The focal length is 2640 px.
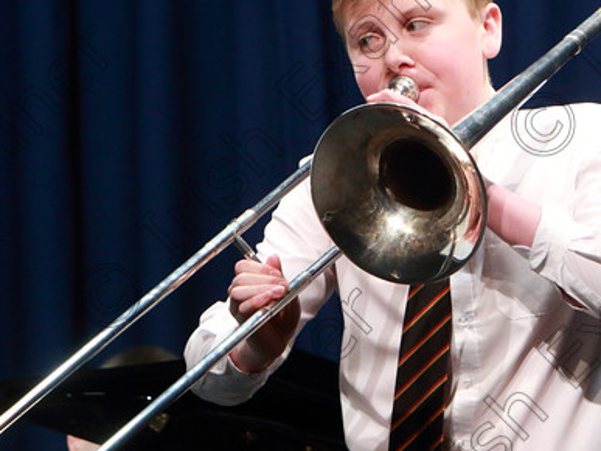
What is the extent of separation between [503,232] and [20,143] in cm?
484

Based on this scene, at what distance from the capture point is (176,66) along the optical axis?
794cm

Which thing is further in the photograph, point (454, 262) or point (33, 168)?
point (33, 168)

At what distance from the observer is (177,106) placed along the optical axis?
7.91 m

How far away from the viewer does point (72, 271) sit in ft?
26.2

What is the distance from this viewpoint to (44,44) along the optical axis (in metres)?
8.01

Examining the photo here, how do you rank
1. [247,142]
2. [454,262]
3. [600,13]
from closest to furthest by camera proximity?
[454,262] < [600,13] < [247,142]

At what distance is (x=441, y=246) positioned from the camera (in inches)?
129

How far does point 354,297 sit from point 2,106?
14.9 feet

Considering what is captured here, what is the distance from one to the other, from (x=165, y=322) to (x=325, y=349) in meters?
0.49

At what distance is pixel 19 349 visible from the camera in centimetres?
799

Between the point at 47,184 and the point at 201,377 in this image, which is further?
the point at 47,184

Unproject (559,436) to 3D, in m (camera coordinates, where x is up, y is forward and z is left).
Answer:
(-0.27, 3.35, -0.33)

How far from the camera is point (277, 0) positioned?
25.2 ft

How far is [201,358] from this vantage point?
12.5 feet

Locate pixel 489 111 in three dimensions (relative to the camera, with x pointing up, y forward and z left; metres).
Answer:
(0.15, 3.38, -0.24)

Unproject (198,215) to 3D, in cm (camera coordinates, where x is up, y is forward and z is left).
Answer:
(3, 781, 30)

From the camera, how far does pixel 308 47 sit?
25.0 ft

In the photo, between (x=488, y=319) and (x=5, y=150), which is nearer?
(x=488, y=319)

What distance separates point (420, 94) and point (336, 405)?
1489 millimetres

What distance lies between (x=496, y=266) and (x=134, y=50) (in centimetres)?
444

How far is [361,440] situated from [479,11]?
0.80 metres

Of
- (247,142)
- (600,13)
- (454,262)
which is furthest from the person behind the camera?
(247,142)
